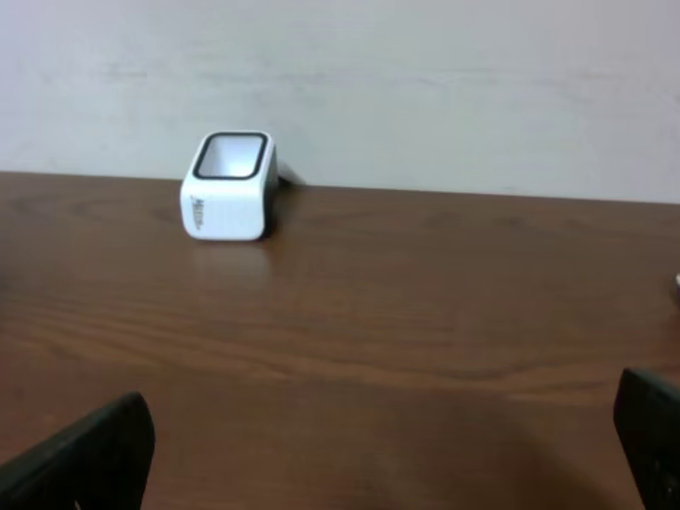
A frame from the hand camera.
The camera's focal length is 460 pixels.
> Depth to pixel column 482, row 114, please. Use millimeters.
542 mm
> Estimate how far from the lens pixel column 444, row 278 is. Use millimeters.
433 mm
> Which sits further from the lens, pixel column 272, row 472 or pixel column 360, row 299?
pixel column 360, row 299
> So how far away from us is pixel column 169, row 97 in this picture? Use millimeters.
605 mm
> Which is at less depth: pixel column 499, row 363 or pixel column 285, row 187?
pixel column 499, row 363
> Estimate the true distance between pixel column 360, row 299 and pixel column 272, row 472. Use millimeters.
174 mm
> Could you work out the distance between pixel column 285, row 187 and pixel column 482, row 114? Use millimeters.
271 mm
